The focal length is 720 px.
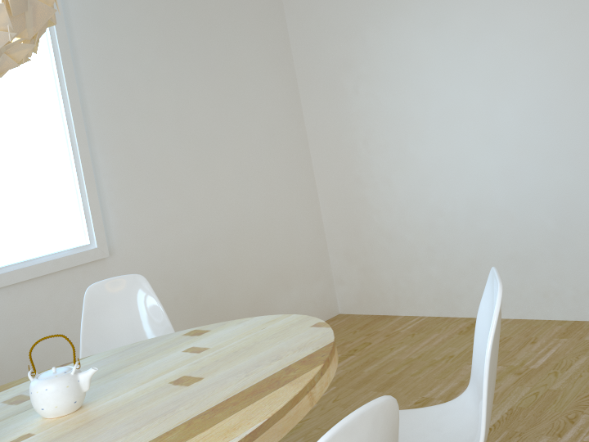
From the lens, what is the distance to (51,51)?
3.79 metres

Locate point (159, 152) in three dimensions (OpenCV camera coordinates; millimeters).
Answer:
(-806, -409, 4308)

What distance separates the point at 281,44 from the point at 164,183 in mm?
1538

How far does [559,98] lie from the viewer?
4.10 meters

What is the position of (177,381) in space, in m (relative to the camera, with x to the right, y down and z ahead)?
(-0.33, 0.45, 2.10)

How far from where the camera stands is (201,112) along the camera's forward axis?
15.0ft

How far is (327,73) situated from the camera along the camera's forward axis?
510 cm

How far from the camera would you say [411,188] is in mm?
4854

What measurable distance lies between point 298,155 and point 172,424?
363 cm

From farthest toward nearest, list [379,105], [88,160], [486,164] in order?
[379,105]
[486,164]
[88,160]

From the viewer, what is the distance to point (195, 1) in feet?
15.0

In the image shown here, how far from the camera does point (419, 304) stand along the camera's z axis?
501 cm

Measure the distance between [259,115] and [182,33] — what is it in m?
0.81

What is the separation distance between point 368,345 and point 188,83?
1986 millimetres

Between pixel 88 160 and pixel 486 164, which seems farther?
pixel 486 164

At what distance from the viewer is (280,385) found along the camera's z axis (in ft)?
6.25

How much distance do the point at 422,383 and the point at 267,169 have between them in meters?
1.89

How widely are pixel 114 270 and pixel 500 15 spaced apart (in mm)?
2671

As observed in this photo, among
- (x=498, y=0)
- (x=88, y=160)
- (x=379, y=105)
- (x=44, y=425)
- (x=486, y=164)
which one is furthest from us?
(x=379, y=105)

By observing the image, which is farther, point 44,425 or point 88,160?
point 88,160

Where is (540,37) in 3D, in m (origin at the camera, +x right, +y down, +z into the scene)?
(1.41, -1.05, 4.09)

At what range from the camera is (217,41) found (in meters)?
4.71

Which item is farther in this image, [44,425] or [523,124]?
[523,124]
